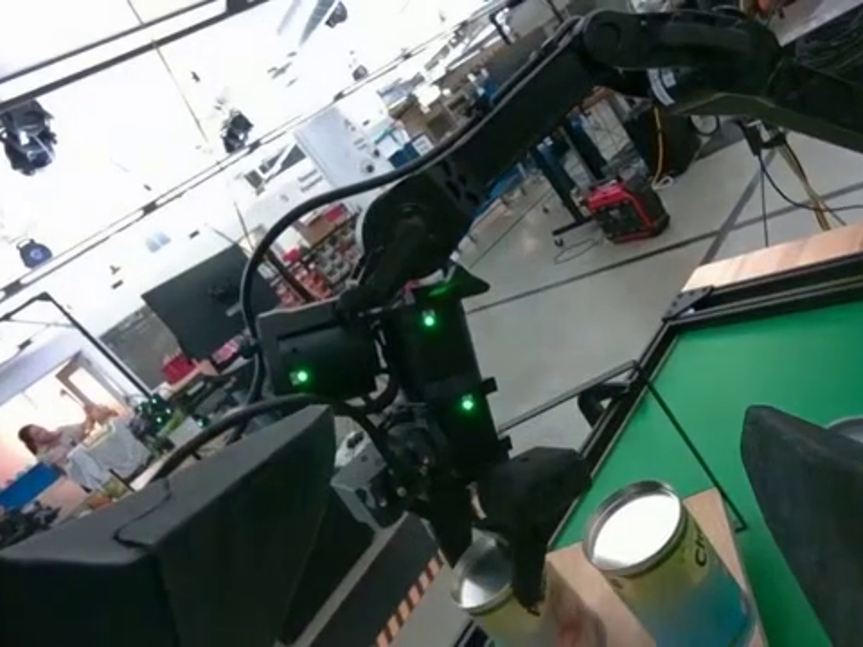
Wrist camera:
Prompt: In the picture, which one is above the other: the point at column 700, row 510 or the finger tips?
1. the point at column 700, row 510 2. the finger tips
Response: 2.

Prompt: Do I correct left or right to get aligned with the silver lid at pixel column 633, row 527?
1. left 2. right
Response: 2.

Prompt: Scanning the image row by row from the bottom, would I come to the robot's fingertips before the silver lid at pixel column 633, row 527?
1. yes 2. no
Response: 2.

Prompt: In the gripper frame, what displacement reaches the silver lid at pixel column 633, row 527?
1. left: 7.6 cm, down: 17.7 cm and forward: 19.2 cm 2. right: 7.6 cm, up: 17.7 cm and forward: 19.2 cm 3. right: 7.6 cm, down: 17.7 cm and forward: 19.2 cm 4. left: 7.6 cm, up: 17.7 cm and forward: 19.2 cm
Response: 3.

